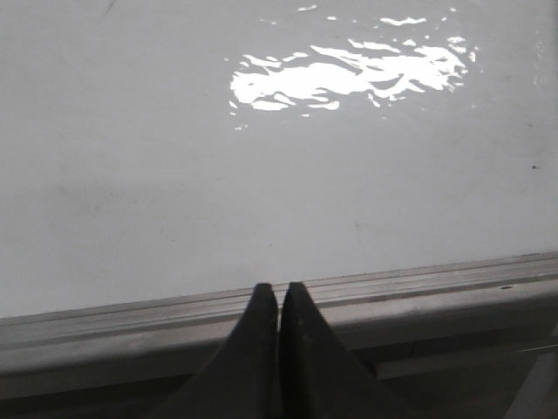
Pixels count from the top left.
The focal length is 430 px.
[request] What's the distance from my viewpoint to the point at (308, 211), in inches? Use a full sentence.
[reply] The point at (308, 211) is at a depth of 6.6 inches.
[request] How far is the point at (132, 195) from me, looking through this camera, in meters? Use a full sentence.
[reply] Measured from the camera, the point at (132, 195) is 0.162 meters away.
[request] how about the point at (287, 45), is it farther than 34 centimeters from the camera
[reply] no
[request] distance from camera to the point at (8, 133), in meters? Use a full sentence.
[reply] The point at (8, 133) has a depth from the camera of 0.161 meters.
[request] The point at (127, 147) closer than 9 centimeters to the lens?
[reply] no
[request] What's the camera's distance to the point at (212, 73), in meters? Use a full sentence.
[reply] From the lens, the point at (212, 73) is about 0.176 meters away.
